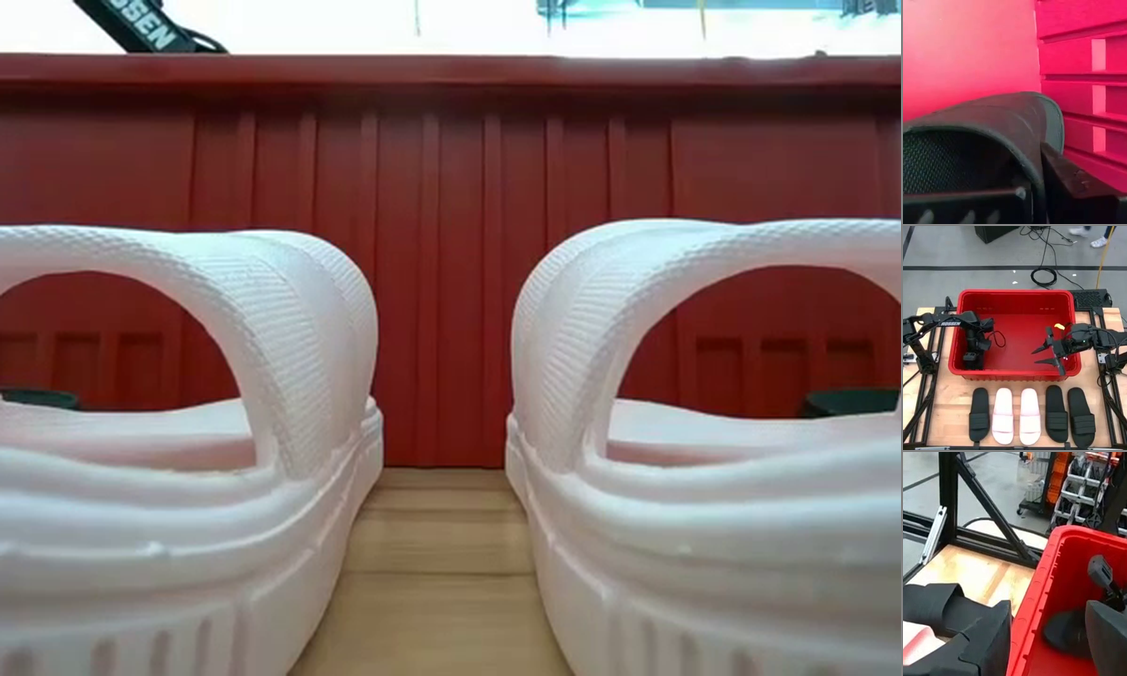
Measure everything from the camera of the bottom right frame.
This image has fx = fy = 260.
the depth at the black slide at (1064, 630)? The black slide at (1064, 630) sits about 471 mm away.
how far behind the point at (916, 643), depth-wise, is the point at (1009, 462)? Something like 3899 mm.
Length of the straight line joining the black slide at (1064, 630) and the point at (908, 486)? roughly 2985 mm
How far from the camera would you say the point at (986, 599) is? It's roughly 568 mm from the lens.
ok so the point at (981, 521) and the point at (1004, 661), which one is further away from the camera in this shot The point at (981, 521), by depth.
Tell me how far it is between the point at (1004, 661) and the point at (990, 452). It's about 4974 mm.
